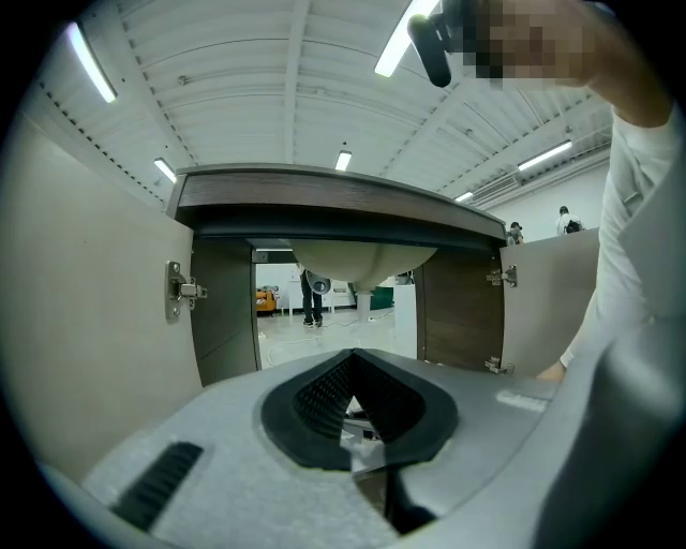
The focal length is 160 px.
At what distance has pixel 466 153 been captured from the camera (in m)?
2.240

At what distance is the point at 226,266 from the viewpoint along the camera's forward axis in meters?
0.306

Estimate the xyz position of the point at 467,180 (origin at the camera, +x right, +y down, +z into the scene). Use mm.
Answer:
(2720, -2007, 2840)

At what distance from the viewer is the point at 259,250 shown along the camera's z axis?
0.568 meters

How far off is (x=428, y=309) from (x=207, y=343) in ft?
2.615

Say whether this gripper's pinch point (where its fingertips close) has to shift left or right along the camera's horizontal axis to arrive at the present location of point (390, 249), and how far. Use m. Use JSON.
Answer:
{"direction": "right", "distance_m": 0.095}

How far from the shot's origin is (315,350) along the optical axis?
1.455m

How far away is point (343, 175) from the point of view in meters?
0.225

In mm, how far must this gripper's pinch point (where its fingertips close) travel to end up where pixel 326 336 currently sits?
1970

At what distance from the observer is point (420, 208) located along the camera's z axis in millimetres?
267

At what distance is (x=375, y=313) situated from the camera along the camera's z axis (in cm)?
336.2

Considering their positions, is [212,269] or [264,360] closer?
[212,269]

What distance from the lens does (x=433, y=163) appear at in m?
2.679

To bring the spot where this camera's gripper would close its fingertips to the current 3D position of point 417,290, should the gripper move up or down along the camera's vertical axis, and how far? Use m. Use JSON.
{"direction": "down", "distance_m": 0.047}

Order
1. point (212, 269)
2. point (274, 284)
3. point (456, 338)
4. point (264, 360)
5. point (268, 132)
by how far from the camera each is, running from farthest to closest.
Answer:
point (274, 284) → point (268, 132) → point (264, 360) → point (456, 338) → point (212, 269)

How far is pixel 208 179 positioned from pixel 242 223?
0.085 m

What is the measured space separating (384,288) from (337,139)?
3.269 meters

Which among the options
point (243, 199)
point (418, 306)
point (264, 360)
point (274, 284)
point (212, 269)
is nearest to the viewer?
point (243, 199)

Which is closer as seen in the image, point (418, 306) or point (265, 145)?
point (418, 306)

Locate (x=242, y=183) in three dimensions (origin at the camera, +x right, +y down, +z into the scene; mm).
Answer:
(-139, -117, 182)

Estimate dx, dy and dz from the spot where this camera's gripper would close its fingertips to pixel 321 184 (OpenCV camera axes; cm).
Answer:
(-4.4, -17.6, 10.6)

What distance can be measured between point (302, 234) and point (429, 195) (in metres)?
0.245

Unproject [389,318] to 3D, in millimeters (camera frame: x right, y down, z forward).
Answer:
(773, 862, 2751)

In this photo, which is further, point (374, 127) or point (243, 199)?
point (374, 127)

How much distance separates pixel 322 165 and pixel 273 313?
11.037 feet

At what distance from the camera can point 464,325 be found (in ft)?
1.678

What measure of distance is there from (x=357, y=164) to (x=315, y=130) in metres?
1.100
